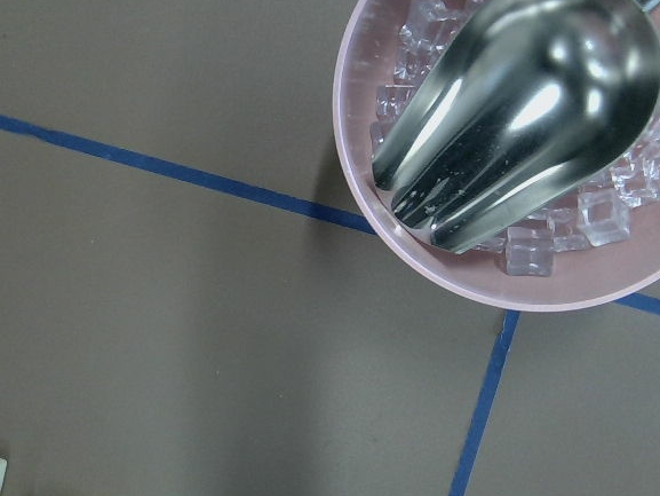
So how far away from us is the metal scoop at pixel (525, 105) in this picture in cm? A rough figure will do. 26
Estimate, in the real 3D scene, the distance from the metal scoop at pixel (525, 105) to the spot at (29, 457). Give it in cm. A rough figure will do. 40
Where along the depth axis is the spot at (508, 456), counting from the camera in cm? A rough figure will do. 36
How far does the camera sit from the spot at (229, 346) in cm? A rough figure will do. 37
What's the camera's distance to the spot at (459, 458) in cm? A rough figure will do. 36
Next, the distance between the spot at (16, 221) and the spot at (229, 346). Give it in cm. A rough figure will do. 17
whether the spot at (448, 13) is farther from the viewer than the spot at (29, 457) Nope.
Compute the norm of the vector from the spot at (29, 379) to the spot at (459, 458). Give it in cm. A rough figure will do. 30
